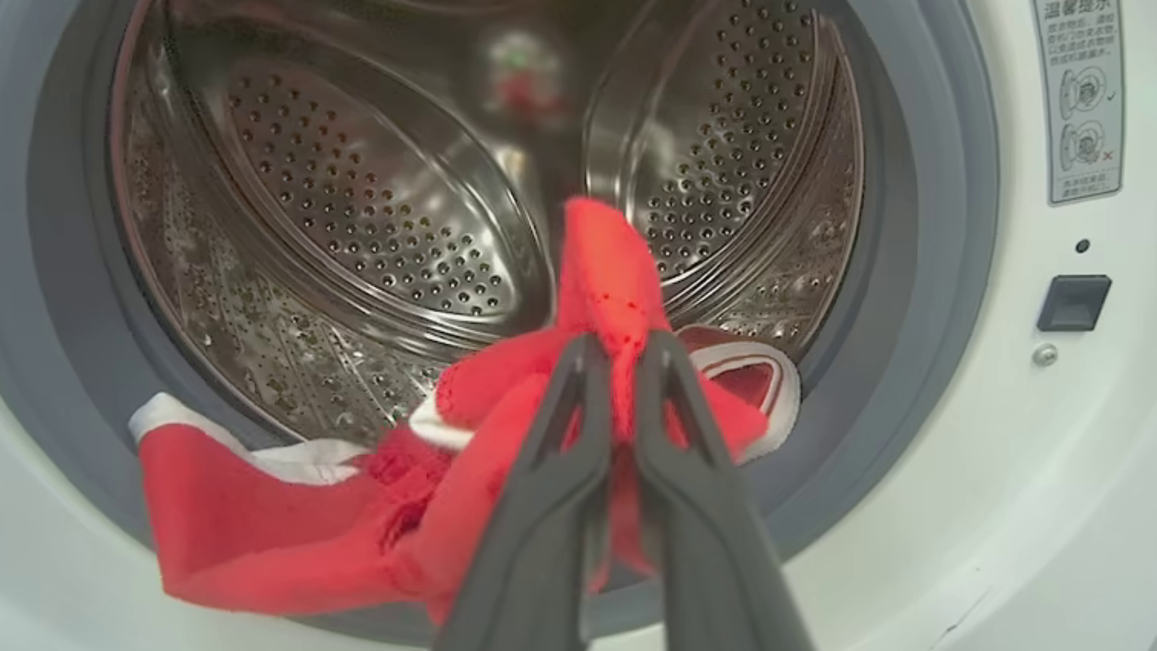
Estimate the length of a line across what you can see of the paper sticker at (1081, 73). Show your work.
True size ≈ 2.5 cm
Endpoints: (1044, 77), (1122, 69)
Size in pixels = √((1122 - 1044)² + (77 - 69)²) = 78 px
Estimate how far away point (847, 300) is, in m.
0.31
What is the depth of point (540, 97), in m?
0.58
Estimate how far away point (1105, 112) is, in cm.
23.7
